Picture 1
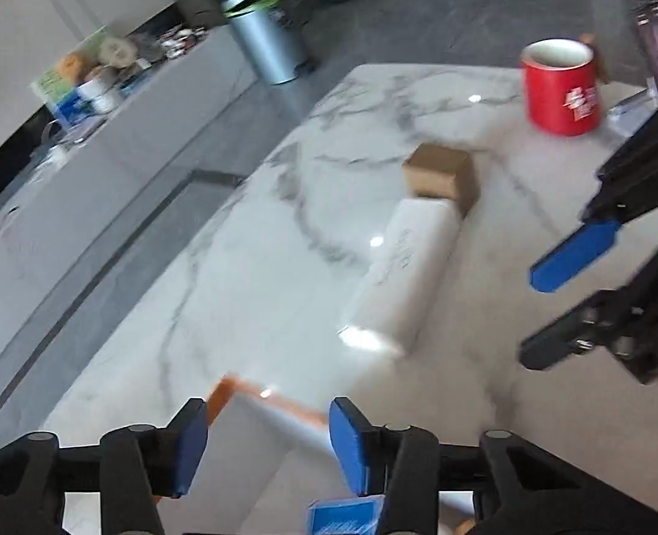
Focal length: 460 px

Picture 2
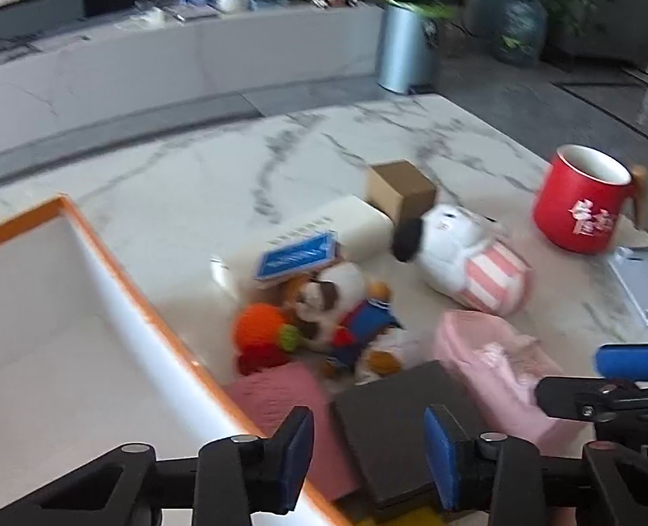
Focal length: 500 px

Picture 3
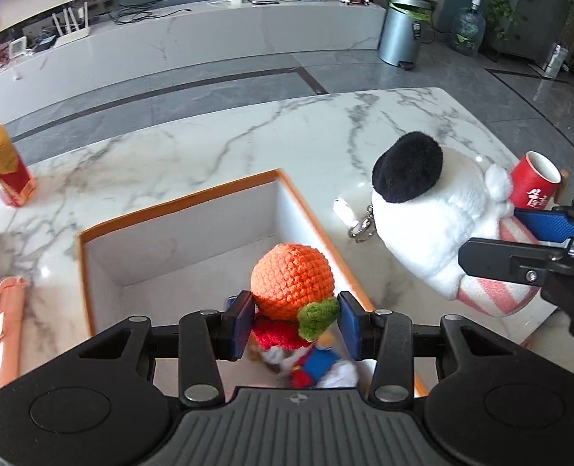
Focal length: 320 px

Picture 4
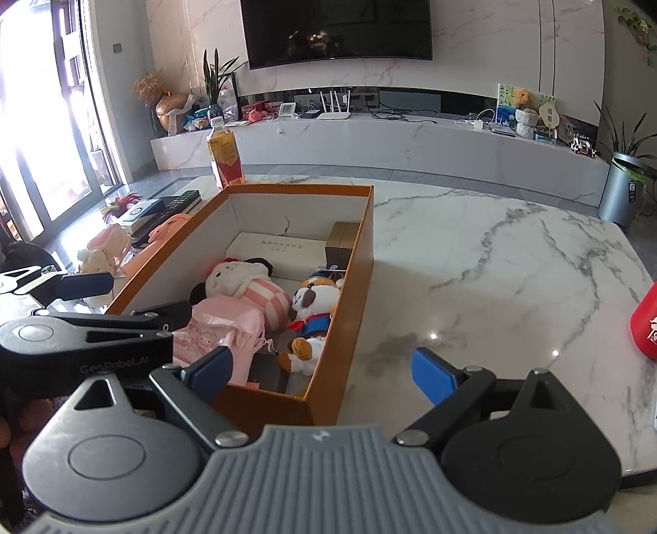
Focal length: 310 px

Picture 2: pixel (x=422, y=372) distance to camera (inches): 11
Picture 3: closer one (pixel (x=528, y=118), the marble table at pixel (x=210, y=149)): marble table at pixel (x=210, y=149)
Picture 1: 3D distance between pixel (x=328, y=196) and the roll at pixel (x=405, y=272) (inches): 7
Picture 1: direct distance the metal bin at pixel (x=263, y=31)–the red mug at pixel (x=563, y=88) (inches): 61
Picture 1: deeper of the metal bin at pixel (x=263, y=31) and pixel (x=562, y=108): metal bin at pixel (x=263, y=31)
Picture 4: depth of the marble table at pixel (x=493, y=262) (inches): 17
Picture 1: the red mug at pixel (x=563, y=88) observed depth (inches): 17
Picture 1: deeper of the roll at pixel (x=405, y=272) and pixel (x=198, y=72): pixel (x=198, y=72)
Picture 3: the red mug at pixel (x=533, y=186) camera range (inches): 17
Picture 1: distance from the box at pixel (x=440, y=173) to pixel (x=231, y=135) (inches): 56
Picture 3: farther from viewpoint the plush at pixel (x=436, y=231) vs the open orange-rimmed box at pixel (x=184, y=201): open orange-rimmed box
